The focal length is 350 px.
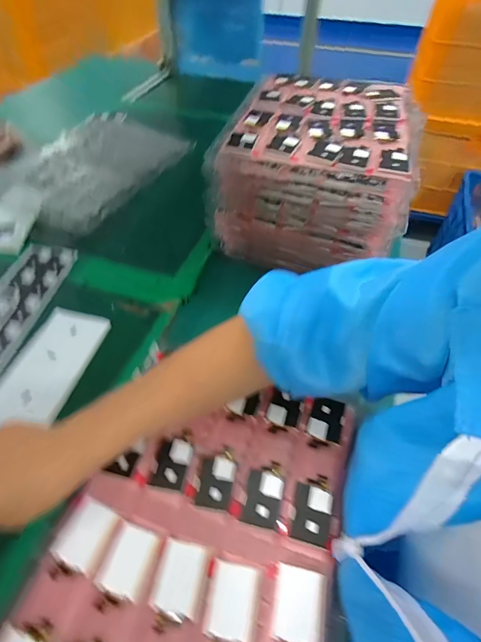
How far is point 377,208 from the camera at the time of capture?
423mm

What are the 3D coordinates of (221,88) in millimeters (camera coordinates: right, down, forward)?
(-60, -738, 1122)

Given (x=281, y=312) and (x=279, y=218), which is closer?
(x=281, y=312)

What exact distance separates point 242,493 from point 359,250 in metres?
0.318

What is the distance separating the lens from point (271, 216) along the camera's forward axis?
481mm

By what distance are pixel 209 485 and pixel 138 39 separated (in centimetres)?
183.2

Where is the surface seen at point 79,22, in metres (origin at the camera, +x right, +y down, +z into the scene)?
(-0.675, -1.246, 1.477)

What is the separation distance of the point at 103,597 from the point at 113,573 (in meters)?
0.016

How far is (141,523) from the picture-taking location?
0.306m

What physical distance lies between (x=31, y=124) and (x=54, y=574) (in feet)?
4.815

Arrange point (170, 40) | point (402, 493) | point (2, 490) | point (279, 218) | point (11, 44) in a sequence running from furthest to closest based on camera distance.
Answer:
point (11, 44) → point (170, 40) → point (279, 218) → point (2, 490) → point (402, 493)

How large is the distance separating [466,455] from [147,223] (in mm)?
563

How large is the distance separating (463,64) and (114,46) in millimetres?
1398

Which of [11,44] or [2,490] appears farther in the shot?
[11,44]

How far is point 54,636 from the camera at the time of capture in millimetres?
257

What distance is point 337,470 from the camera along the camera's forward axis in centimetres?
33.4

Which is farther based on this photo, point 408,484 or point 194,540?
point 194,540

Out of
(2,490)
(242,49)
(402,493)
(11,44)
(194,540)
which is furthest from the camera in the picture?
(11,44)

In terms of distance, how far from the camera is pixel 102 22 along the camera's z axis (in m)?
1.442

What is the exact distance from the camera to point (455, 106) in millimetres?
1217

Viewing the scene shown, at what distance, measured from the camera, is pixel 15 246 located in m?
0.538

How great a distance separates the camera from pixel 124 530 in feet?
1.045

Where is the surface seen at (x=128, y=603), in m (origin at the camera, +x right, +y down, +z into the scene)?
(-0.086, 0.217, 0.271)
